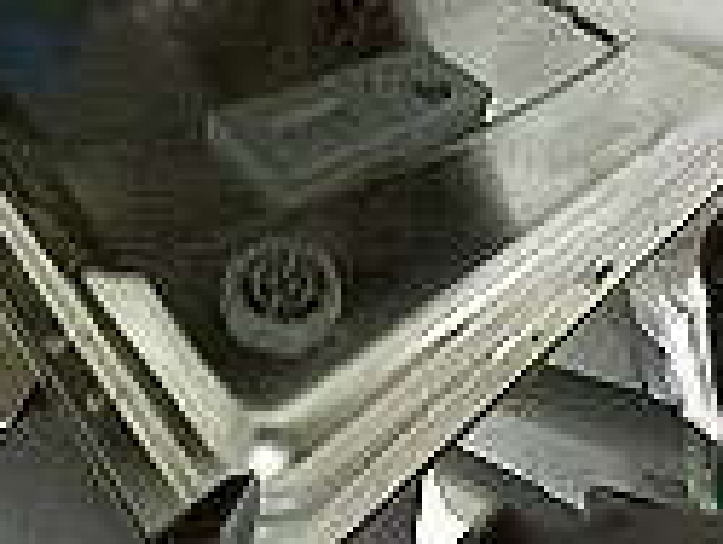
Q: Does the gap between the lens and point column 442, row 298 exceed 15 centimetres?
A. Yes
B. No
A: A. Yes
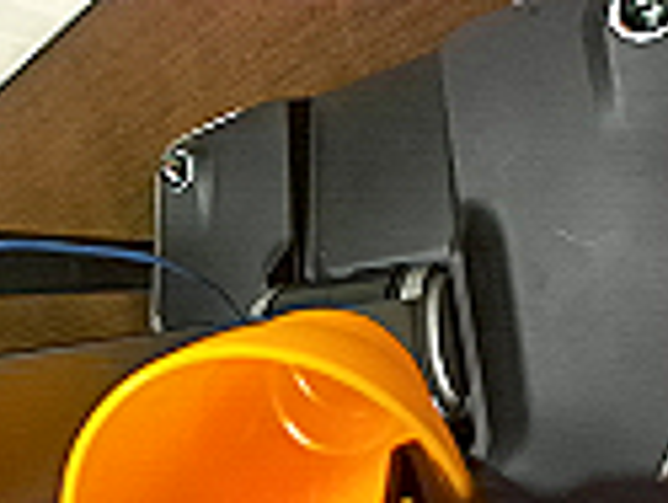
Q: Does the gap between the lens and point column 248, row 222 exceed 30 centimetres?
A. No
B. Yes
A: B. Yes
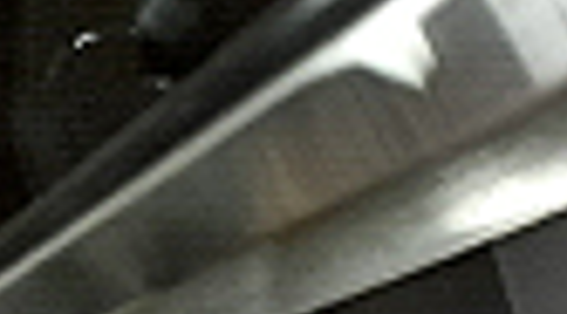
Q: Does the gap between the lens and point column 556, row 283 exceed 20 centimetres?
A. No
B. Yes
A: B. Yes
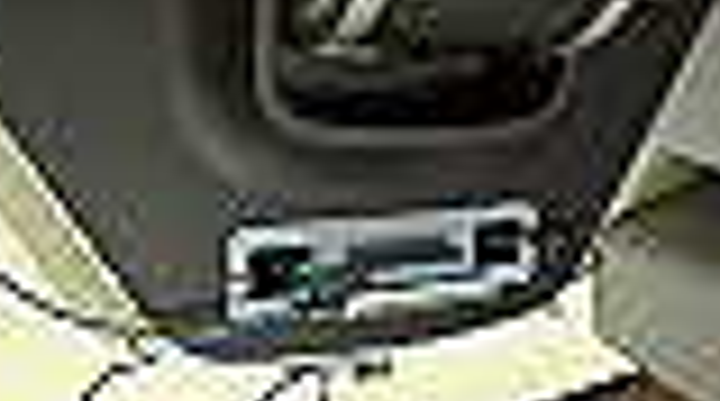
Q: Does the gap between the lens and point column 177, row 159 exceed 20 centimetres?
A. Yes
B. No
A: A. Yes
